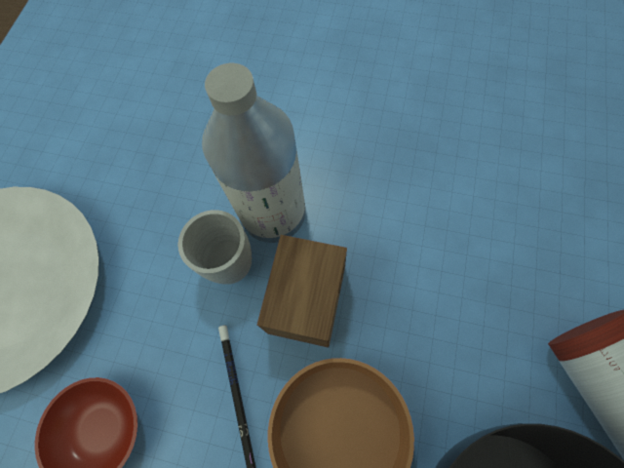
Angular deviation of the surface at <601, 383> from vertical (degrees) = 34 degrees
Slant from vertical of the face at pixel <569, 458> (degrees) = 13 degrees
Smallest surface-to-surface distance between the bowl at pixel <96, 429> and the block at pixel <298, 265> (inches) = 4.9 inches
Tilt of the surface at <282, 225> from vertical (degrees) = 0 degrees
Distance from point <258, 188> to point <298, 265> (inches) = 3.1 inches
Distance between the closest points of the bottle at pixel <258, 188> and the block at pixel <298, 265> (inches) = 0.6 inches
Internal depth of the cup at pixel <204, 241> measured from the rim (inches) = 2.4 inches
